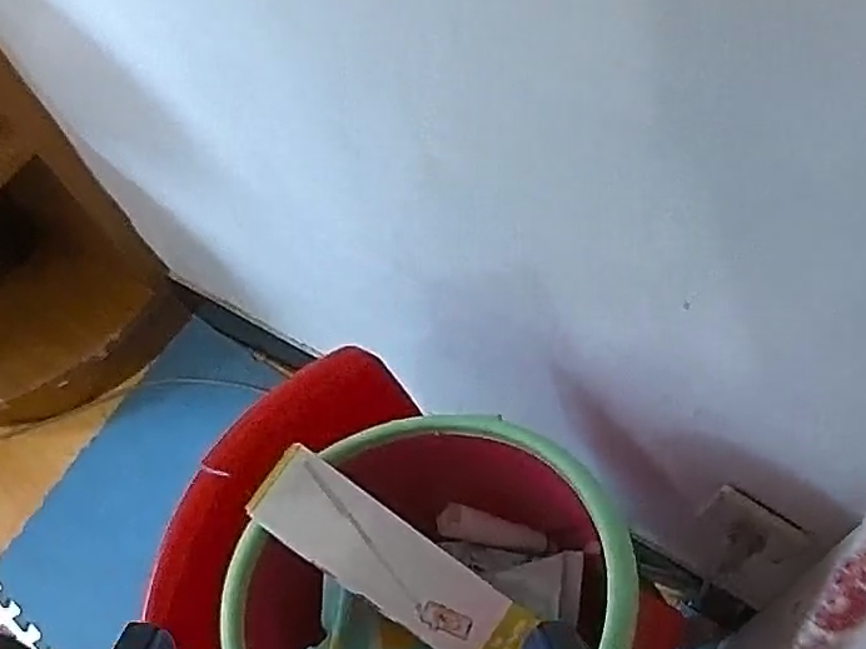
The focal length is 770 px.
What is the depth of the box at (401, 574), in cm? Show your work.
Physical span ≈ 5.2 cm
Opposite edges: (377, 609), (427, 539)
Span in the image = √((427 − 377)² + (609 − 539)²) = 86 px
Distance from the camera = focal length × physical span / span in the image = 770 × 5.2 / 86 = 46.6 cm
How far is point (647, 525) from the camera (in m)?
0.722
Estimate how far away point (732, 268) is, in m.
0.345
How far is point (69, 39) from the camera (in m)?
0.579
